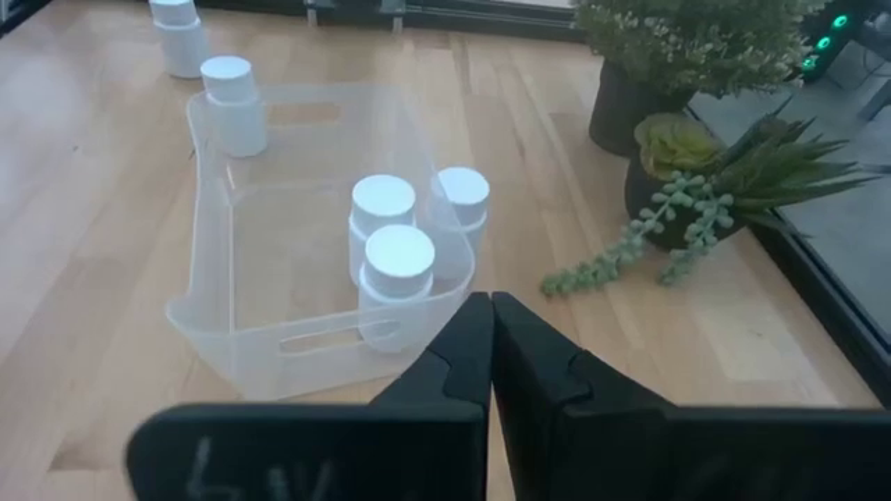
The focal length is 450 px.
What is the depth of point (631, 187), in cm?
36.6
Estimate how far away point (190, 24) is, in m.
0.421
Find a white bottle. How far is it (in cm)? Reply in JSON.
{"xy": [177, 22], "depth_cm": 41.4}
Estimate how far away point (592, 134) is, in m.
0.466
